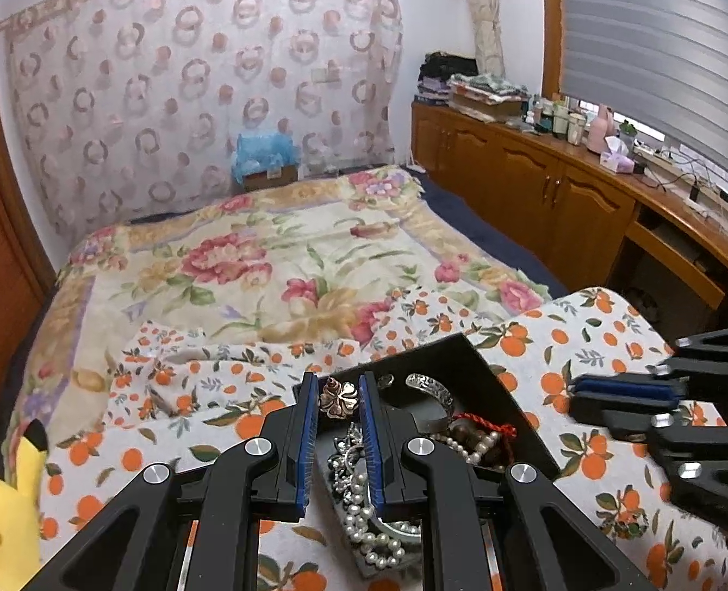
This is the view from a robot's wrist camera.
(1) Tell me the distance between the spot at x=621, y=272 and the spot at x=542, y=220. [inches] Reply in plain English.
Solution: The vector from the spot at x=621, y=272 to the spot at x=542, y=220 has a length of 17.2 inches.
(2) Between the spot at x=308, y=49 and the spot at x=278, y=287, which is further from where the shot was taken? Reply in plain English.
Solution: Of the spot at x=278, y=287 and the spot at x=308, y=49, the one farther from the camera is the spot at x=308, y=49.
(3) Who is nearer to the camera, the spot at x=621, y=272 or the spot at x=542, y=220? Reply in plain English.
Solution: Weighing the spot at x=621, y=272 against the spot at x=542, y=220 for camera distance, the nearer is the spot at x=621, y=272.
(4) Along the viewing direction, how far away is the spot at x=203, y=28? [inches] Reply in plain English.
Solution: From where the picture was taken, the spot at x=203, y=28 is about 46.1 inches away.
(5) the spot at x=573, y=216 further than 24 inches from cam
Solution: Yes.
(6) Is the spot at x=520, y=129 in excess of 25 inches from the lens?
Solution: Yes.
